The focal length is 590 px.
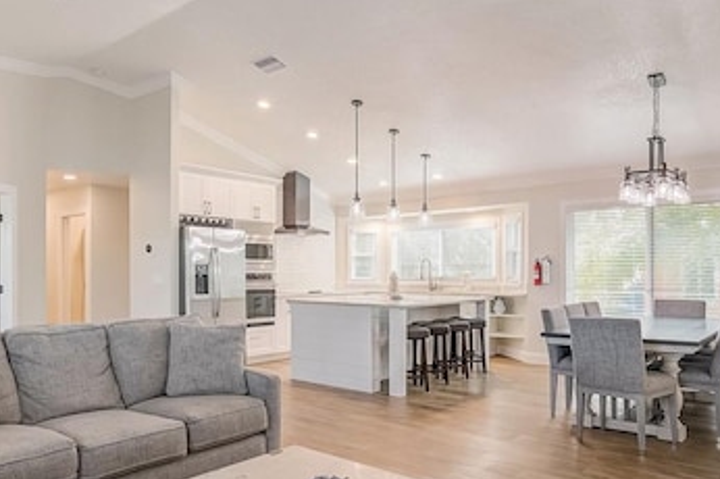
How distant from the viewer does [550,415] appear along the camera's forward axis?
5098mm

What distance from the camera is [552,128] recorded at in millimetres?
6424

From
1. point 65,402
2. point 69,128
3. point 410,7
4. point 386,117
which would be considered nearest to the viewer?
point 65,402

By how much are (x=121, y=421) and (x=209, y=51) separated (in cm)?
367

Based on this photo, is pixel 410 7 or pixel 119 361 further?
pixel 410 7

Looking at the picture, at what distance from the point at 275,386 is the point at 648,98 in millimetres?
4338

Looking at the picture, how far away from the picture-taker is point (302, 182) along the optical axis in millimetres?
8125

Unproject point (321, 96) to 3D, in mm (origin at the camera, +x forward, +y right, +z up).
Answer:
(6120, -434, 1449)

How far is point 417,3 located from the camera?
4484mm

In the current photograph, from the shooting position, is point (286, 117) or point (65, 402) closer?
point (65, 402)

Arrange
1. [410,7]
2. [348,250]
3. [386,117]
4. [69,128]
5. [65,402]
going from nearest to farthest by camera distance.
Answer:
[65,402] → [410,7] → [69,128] → [386,117] → [348,250]

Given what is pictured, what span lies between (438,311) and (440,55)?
117 inches

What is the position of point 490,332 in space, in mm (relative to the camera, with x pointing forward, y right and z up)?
(8057, 1646, -1237)

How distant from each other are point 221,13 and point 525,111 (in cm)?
307

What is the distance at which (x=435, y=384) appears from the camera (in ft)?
20.7

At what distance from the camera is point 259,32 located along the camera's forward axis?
4949 millimetres

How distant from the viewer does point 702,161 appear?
22.9 ft

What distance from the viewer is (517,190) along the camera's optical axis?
8173mm

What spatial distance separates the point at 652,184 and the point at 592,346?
129 centimetres

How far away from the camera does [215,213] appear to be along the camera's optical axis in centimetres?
714

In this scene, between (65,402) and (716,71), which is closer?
(65,402)

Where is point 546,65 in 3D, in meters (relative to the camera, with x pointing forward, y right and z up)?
(5.20, 1.46, 1.40)

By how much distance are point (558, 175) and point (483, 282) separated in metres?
1.71
